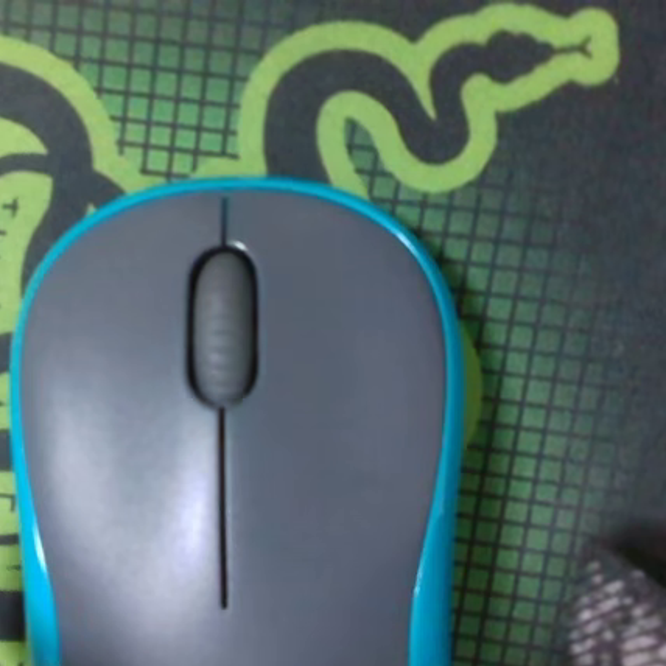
Is the green snake logo further left than the gripper is?
Yes
